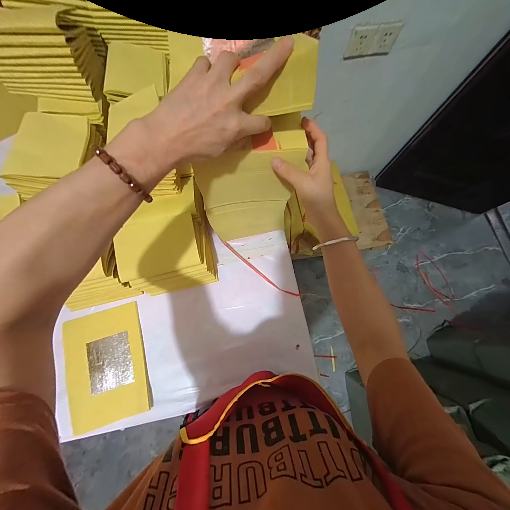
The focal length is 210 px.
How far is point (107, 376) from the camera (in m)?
0.45
